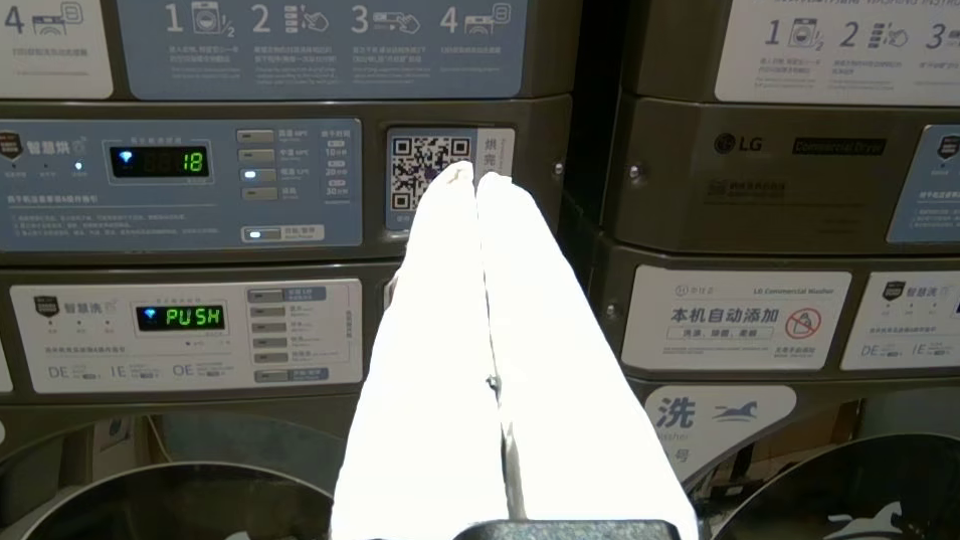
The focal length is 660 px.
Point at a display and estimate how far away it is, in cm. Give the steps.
Location: (139, 162)
Opposite edges: (111, 162), (208, 161)
Size in the image = √((208 − 111)² + (162 − 161)²) = 97 px
Physical size ≈ 6.9 cm
Distance = focal length × physical size / size in the image = 660 × 6.9 / 97 = 46.9 cm
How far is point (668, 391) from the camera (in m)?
0.62
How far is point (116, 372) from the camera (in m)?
0.55
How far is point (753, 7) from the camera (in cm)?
47.5
